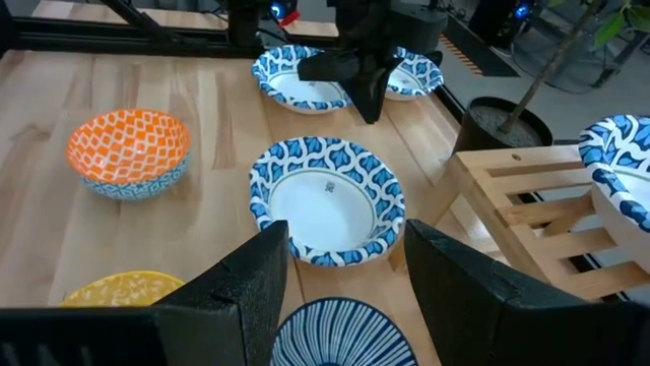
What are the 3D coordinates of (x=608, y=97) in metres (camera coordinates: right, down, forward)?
(2.519, -0.763, 2.868)

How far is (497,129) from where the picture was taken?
0.460 meters

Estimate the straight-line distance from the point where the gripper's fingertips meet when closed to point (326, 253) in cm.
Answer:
21.7

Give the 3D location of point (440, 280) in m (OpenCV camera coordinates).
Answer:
(0.029, 0.024, 0.081)

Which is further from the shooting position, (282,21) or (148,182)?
(282,21)

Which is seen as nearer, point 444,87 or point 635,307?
point 635,307

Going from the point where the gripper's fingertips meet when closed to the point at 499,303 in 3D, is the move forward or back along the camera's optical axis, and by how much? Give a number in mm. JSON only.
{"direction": "back", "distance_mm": 50}

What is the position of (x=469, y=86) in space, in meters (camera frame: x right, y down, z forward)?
(1.155, -0.762, 2.581)

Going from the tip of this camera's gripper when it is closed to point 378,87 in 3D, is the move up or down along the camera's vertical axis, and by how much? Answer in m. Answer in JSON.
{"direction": "up", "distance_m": 0.129}

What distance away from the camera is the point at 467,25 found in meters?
3.537

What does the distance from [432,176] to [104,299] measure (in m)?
0.424

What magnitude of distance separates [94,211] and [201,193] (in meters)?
0.111

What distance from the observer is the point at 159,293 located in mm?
274

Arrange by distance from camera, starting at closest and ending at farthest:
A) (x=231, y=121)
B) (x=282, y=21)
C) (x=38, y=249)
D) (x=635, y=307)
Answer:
(x=635, y=307) < (x=38, y=249) < (x=231, y=121) < (x=282, y=21)

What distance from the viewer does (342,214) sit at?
1.360 ft

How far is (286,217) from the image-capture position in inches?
15.58

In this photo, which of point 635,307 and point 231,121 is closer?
point 635,307

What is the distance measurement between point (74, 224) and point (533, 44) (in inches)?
169.19

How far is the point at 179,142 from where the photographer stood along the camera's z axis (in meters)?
0.400

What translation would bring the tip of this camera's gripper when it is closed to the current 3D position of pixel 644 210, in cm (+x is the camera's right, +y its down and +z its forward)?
(16.7, -0.3, 7.1)

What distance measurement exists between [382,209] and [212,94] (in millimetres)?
333

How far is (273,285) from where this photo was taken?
0.273ft

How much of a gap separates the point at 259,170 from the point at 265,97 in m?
0.213

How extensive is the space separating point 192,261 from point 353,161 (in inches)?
9.04

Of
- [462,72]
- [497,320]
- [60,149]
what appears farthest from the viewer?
[462,72]

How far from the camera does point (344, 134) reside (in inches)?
20.57

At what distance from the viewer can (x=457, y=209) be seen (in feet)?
1.490
